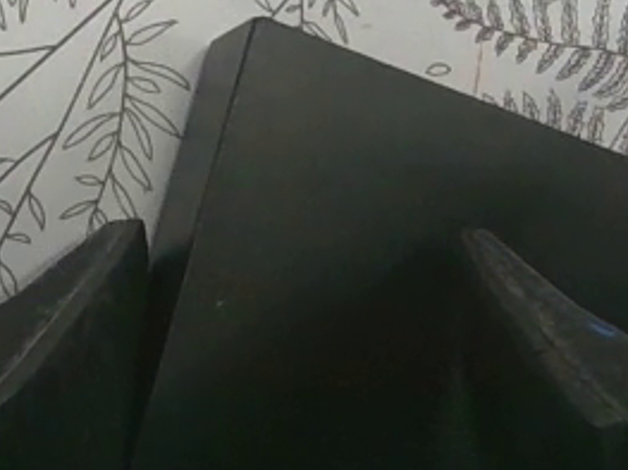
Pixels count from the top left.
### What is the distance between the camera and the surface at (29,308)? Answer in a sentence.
From the lens, the surface at (29,308) is about 107 mm away.

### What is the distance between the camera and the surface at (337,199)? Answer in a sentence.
From the lens, the surface at (337,199) is about 140 mm away.

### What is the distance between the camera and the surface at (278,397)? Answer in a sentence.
From the lens, the surface at (278,397) is about 136 mm away.

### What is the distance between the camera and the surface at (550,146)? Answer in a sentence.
From the lens, the surface at (550,146) is about 158 mm away.

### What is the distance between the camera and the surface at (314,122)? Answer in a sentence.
From the lens, the surface at (314,122) is about 138 mm away.

